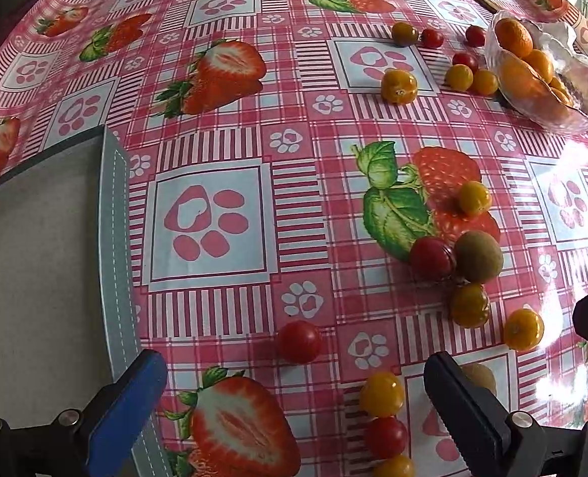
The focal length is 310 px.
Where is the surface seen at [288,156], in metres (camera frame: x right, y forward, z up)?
(-0.003, 0.174, 0.047)

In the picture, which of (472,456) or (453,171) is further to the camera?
(453,171)

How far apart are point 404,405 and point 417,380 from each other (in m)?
0.014

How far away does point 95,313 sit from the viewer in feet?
0.467

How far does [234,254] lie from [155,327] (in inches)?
2.24

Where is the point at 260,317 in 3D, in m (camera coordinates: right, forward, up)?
(-0.016, 0.145, -0.038)

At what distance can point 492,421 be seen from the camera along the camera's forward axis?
58mm

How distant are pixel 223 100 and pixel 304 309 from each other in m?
0.145

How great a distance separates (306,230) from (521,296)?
5.17 inches

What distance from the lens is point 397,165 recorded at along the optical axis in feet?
0.557

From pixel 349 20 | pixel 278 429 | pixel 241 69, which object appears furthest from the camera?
pixel 349 20

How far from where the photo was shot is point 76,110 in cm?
20.5

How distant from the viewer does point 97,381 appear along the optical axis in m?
0.129

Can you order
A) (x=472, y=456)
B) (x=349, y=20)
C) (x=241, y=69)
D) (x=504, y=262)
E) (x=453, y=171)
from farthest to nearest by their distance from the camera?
(x=349, y=20), (x=241, y=69), (x=453, y=171), (x=504, y=262), (x=472, y=456)

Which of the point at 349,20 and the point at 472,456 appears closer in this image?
the point at 472,456

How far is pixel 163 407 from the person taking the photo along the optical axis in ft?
0.427

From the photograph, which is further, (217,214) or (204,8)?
(204,8)

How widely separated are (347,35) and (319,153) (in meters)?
0.131

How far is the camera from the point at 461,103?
0.189 meters

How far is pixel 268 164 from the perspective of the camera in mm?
173

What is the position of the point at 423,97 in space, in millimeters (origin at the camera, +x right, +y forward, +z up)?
(91, 190, 101)

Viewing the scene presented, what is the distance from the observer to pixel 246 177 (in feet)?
0.559

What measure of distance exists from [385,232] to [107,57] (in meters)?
0.300
